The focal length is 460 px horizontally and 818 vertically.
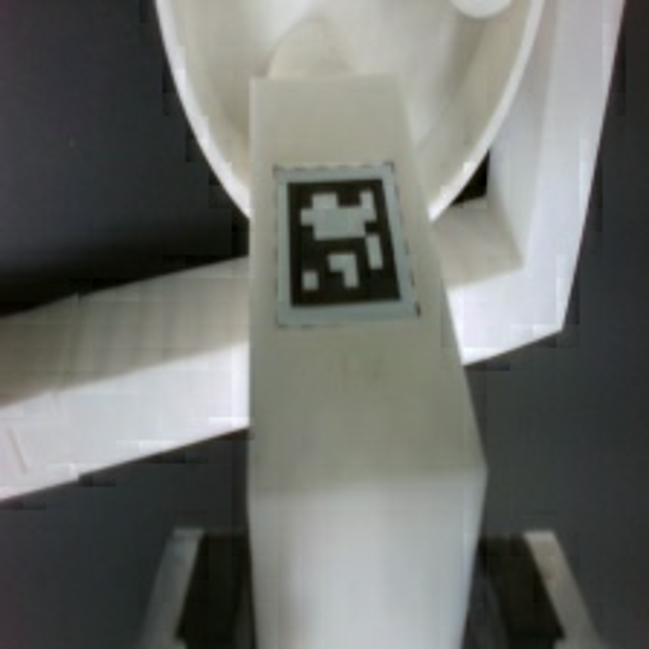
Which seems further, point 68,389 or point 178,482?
point 178,482

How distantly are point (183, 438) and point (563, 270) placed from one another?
0.437 feet

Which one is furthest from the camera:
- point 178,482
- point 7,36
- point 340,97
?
point 178,482

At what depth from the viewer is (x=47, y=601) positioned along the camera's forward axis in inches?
8.30

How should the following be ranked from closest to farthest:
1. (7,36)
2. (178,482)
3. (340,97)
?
(340,97)
(7,36)
(178,482)

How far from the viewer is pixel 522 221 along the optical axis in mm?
154

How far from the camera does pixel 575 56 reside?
0.132 meters

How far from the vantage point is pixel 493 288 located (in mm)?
156

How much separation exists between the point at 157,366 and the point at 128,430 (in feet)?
0.056

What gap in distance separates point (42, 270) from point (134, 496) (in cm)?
6.9

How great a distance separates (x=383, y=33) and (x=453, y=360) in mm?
88

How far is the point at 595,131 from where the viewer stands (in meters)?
0.142

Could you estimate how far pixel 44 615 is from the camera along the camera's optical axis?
0.701ft

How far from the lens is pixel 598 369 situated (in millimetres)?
224

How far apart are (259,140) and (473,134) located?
6.9 centimetres

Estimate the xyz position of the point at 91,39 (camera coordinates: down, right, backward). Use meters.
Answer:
(-0.047, -0.070, -0.136)

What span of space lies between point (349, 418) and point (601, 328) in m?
0.191

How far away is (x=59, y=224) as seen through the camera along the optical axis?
15.3 centimetres

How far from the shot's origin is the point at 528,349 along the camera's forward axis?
212mm

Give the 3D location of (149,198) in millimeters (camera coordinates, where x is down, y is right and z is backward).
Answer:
(-23, -61, -155)

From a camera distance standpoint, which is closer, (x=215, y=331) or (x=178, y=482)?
(x=215, y=331)

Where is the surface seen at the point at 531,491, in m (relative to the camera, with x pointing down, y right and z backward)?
(0.052, 0.109, -0.248)

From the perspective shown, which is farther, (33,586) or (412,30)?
(33,586)
